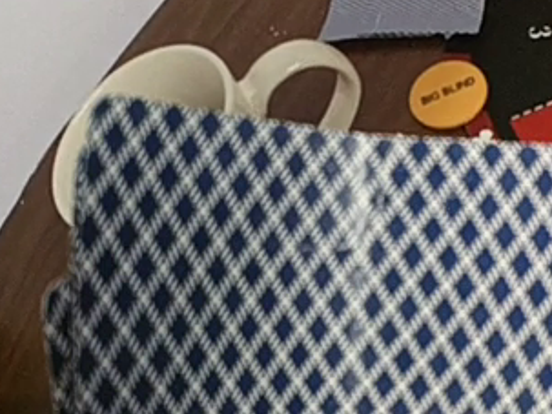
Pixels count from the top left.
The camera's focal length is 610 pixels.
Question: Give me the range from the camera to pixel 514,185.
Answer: Approx. 5.9 cm.

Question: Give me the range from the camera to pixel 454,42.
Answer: Approx. 37.4 cm.

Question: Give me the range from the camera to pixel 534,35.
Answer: Approx. 35.1 cm.

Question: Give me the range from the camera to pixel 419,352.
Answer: Approx. 5.8 cm.

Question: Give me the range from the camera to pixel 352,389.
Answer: Approx. 5.8 cm.

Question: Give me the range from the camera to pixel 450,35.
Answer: Approx. 37.7 cm.

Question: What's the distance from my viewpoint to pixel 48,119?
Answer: Approx. 50.9 cm.

